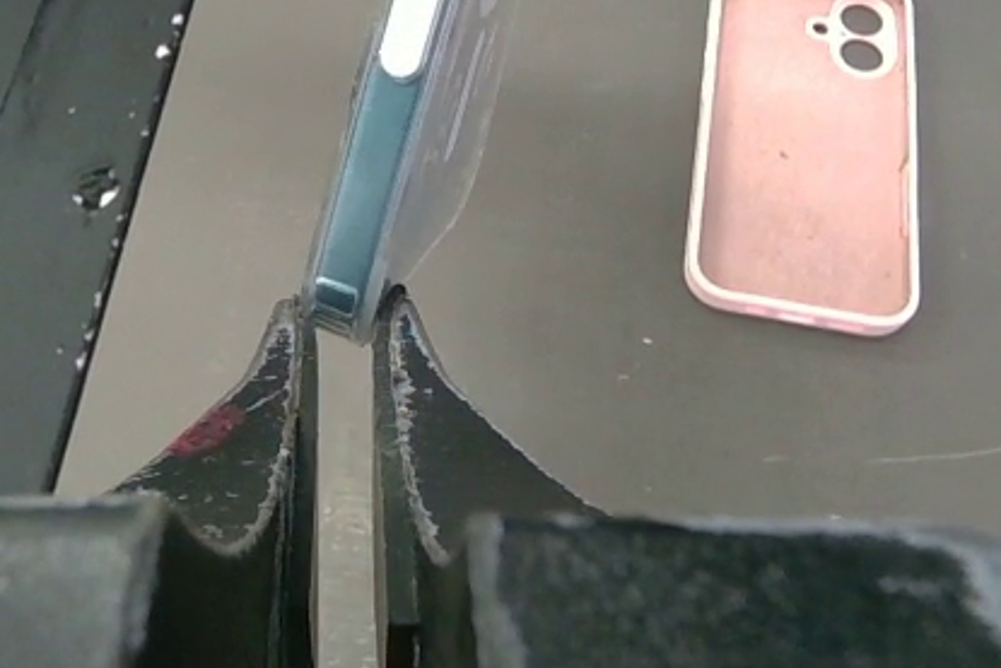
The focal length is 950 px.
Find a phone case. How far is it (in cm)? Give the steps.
Position in the image: (802, 225)
Edges: (697, 135), (916, 157)
Size in the image = sqrt((916 - 697)**2 + (157 - 135)**2) = 220 px
Actual size ~ 8.0 cm
Distance = focal length * actual size / size in the image = 950 * 8.0 / 220 = 34.5 cm
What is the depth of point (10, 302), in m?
0.342
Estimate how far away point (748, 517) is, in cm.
29.6
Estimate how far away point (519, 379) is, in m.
0.321
